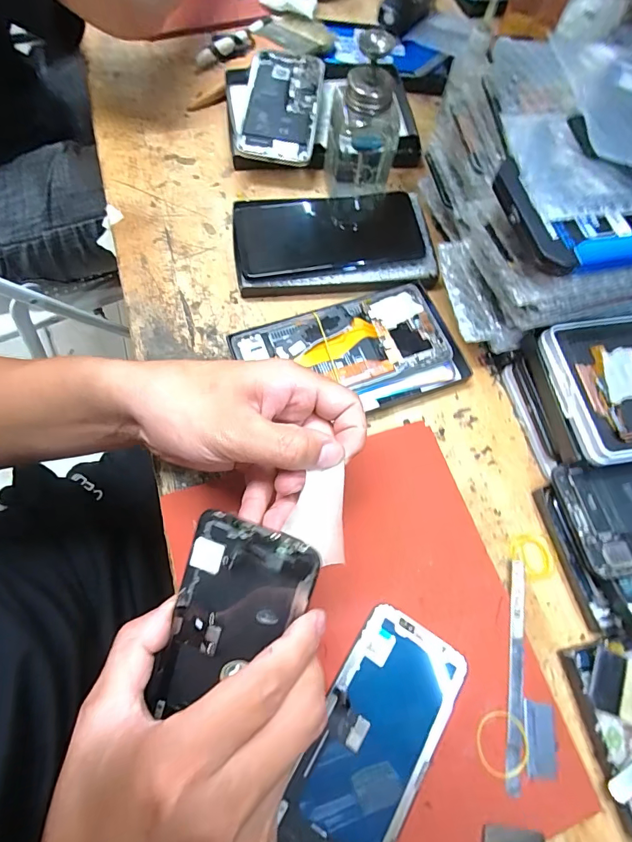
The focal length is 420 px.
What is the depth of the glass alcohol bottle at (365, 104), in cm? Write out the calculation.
Opposite edges: (378, 28), (356, 201)
Physical size parallel to the image plane ≈ 15.3 cm
Size in the image = √((378 − 356)² + (201 − 28)²) = 174 px
Distance = focal length × physical size ÷ size in the image = 420 × 15.3 ÷ 174 = 36.9 cm
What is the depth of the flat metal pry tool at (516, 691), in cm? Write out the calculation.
Opposite edges: (520, 559), (514, 795)
Physical size parallel to the image plane ≈ 14.7 cm
Size in the image = √((520 − 514)² + (795 − 559)²) = 236 px
Distance = focal length × physical size ÷ size in the image = 420 × 14.7 ÷ 236 = 26.2 cm
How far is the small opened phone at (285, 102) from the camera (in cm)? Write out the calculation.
Opposite edges: (290, 56), (271, 163)
Physical size parallel to the image plane ≈ 10.8 cm
Size in the image = √((290 − 271)² + (163 − 56)²) = 109 px
Distance = focal length × physical size ÷ size in the image = 420 × 10.8 ÷ 109 = 41.6 cm
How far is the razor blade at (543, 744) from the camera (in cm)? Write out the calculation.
Opposite edges: (538, 702), (543, 780)
Physical size parallel to the image plane ≈ 4.7 cm
Size in the image = √((543 − 538)² + (780 − 702)²) = 78 px
Distance = focal length × physical size ÷ size in the image = 420 × 4.7 ÷ 78 = 25.3 cm
